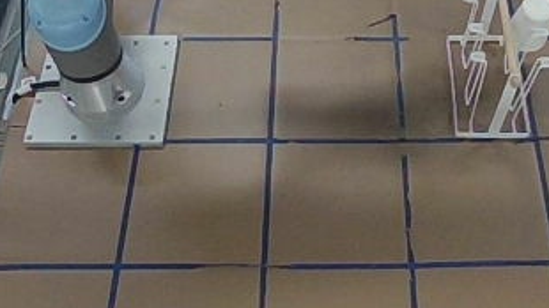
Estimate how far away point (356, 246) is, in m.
1.08
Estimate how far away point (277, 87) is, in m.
1.24
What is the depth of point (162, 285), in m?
1.05
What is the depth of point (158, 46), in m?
1.27
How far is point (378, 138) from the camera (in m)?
1.18
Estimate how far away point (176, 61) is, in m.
1.26
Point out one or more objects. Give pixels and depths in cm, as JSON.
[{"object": "white ikea cup", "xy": [533, 20], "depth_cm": 111.6}, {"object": "white wire cup rack", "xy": [491, 84], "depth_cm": 123.0}]
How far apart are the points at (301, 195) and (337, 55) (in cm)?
31.1
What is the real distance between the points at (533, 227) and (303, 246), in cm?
38.5
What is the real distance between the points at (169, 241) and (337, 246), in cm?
28.0
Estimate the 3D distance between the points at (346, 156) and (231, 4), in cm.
43.3
